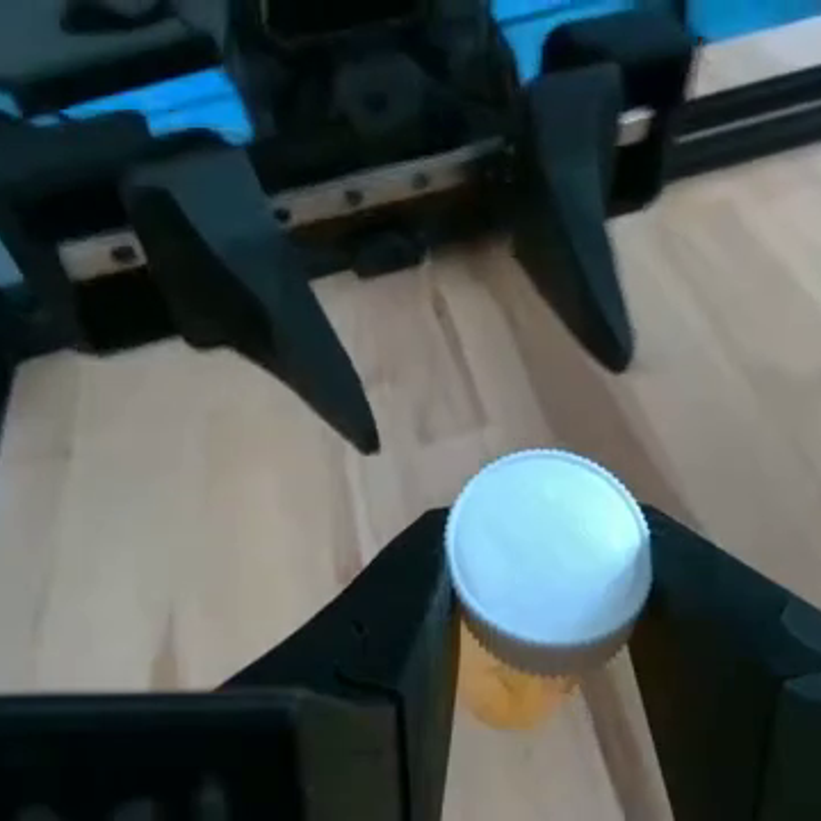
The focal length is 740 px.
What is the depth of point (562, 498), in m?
0.10
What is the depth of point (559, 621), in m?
0.09
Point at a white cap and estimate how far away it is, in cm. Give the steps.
Pixel: (548, 566)
Endpoints: (536, 449), (561, 674)
Size in pixels = sqrt((561 - 536)**2 + (674 - 449)**2) = 226 px
True size ~ 2.8 cm
Distance = focal length * true size / size in pixels = 740 * 2.8 / 226 = 9.2 cm
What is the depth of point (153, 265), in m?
0.15
